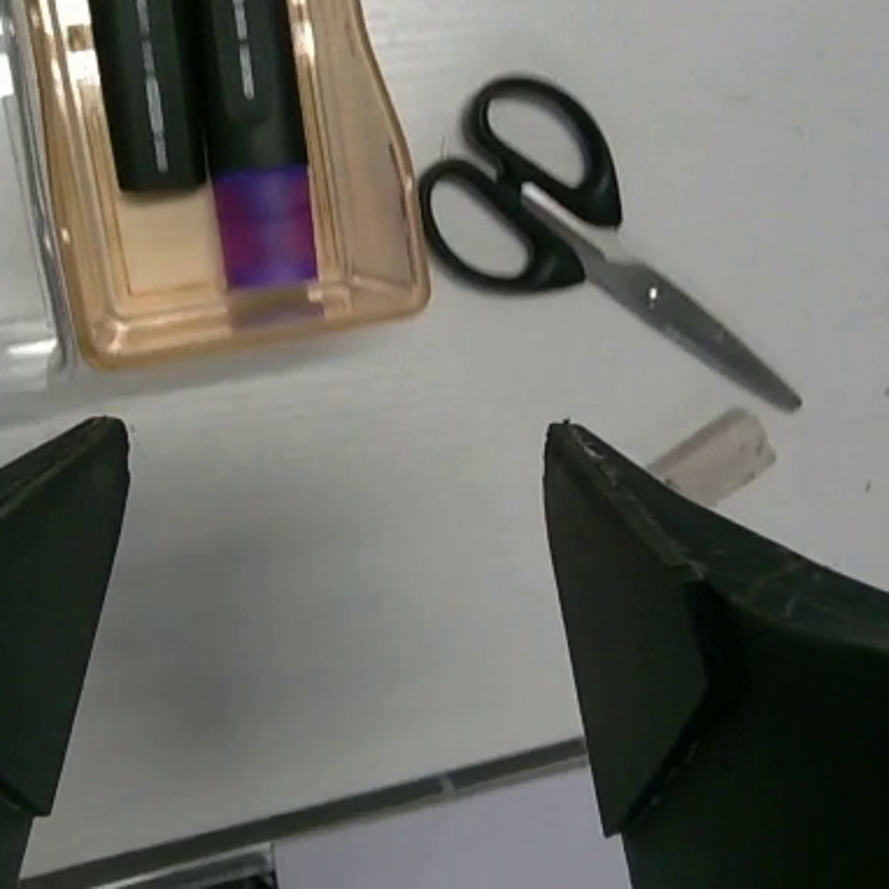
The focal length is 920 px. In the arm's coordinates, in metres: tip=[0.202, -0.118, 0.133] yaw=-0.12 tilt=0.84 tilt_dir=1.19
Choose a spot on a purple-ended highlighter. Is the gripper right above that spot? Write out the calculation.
Purple-ended highlighter: at (252, 77)
Where the gripper would land: (232, 362)
Offset right in the image ≈ 0.003 m
Offset up in the image ≈ 0.078 m
Image right, in the arm's axes = (cos(yaw), sin(yaw)) = (cos(-0.12), sin(-0.12)) = (0.993, -0.120)
Image up, in the arm's axes = (-sin(yaw), cos(yaw)) = (0.120, 0.993)
Move = offset right × image right + offset up × image up = 0.003 × (0.993, -0.120) + 0.078 × (0.120, 0.993) = (0.012, 0.077) m
Goal = tip + move = (0.202, -0.118) + (0.012, 0.077) = (0.214, -0.041) m
Length of the move = √(0.012² + 0.077²) = 0.078 m
Lined up (within 0.02 m)? 0.078 ≥ 0.02, so no
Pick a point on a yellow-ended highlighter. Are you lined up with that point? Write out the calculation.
Yellow-ended highlighter: at (133, 5)
Where the gripper would land: (232, 362)
Offset right in the image ≈ -0.028 m
Offset up in the image ≈ 0.095 m
Image right, in the arm's axes = (cos(yaw), sin(yaw)) = (cos(-0.12), sin(-0.12)) = (0.993, -0.120)
Image up, in the arm's axes = (-sin(yaw), cos(yaw)) = (0.120, 0.993)
Move = offset right × image right + offset up × image up = -0.028 × (0.993, -0.120) + 0.095 × (0.120, 0.993) = (-0.016, 0.098) m
Goal = tip + move = (0.202, -0.118) + (-0.016, 0.098) = (0.186, -0.020) m
Length of the move = √((-0.016)² + 0.098²) = 0.099 m
Lined up (within 0.02 m)? 0.099 ≥ 0.02, so no
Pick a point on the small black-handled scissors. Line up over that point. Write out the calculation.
Small black-handled scissors: at (534, 215)
Where the gripper would land: (232, 362)
Offset right in the image ≈ 0.091 m
Offset up in the image ≈ 0.044 m
Image right, in the arm's axes = (cos(yaw), sin(yaw)) = (cos(-0.12), sin(-0.12)) = (0.993, -0.120)
Image up, in the arm's axes = (-sin(yaw), cos(yaw)) = (0.120, 0.993)
Move = offset right × image right + offset up × image up = 0.091 × (0.993, -0.120) + 0.044 × (0.120, 0.993) = (0.096, 0.033) m
Goal = tip + move = (0.202, -0.118) + (0.096, 0.033) = (0.298, -0.085) m
Length of the move = √(0.096² + 0.033²) = 0.102 m
Already lined up (within 0.02 m)? 0.102 ≥ 0.02, so no
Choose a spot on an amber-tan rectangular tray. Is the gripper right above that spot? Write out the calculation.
Amber-tan rectangular tray: at (375, 215)
Where the gripper would land: (232, 362)
Offset right in the image ≈ 0.033 m
Offset up in the image ≈ 0.042 m
Image right, in the arm's axes = (cos(yaw), sin(yaw)) = (cos(-0.12), sin(-0.12)) = (0.993, -0.120)
Image up, in the arm's axes = (-sin(yaw), cos(yaw)) = (0.120, 0.993)
Move = offset right × image right + offset up × image up = 0.033 × (0.993, -0.120) + 0.042 × (0.120, 0.993) = (0.038, 0.038) m
Goal = tip + move = (0.202, -0.118) + (0.038, 0.038) = (0.240, -0.080) m
Length of the move = √(0.038² + 0.038²) = 0.054 m
Lined up (within 0.02 m)? 0.054 ≥ 0.02, so no
